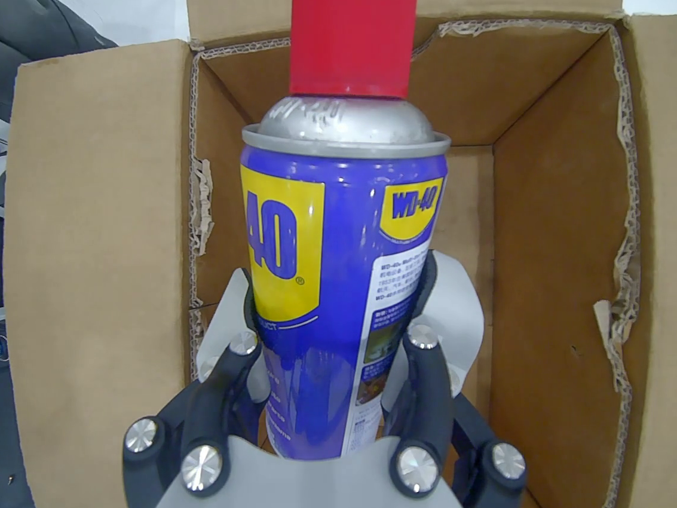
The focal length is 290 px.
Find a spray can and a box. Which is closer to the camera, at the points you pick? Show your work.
Spray can: pixel (334, 230), depth ≈ 7.0 cm
Box: pixel (555, 278), depth ≈ 18.1 cm
Compare the depths: 7.0 < 18.1
Answer: spray can
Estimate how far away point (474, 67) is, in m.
0.162
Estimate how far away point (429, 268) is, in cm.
9.5
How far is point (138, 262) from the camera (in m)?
0.156
